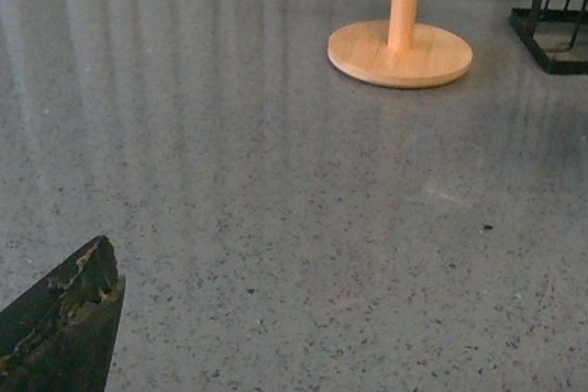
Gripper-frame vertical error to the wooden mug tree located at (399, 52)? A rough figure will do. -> 15 cm down
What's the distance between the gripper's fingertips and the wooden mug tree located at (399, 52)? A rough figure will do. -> roughly 44 cm
